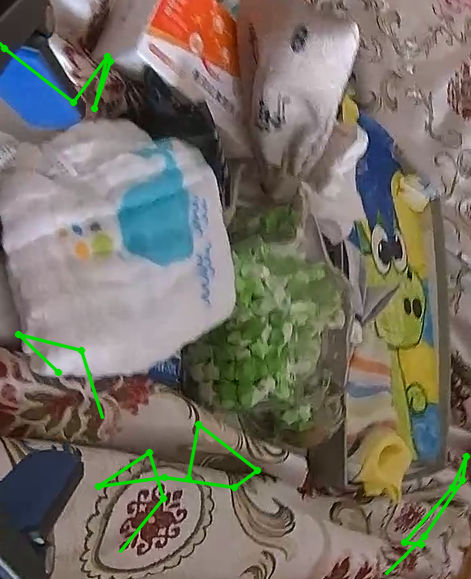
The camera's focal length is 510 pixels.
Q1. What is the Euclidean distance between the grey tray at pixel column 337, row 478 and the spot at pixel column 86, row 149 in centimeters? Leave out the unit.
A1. 30

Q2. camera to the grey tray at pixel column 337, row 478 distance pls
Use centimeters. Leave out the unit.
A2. 38

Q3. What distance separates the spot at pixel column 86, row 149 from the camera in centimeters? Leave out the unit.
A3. 23

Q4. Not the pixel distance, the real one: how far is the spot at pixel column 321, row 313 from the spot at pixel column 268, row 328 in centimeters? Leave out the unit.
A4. 6

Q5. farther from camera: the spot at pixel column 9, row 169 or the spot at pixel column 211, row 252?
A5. spot at pixel column 211, row 252

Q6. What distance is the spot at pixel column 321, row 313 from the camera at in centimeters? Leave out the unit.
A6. 35

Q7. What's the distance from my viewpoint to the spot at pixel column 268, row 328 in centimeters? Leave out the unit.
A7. 31

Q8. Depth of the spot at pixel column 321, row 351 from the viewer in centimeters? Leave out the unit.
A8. 35

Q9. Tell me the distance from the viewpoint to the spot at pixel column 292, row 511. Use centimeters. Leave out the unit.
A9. 31

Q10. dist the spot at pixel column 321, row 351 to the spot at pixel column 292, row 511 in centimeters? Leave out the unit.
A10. 11

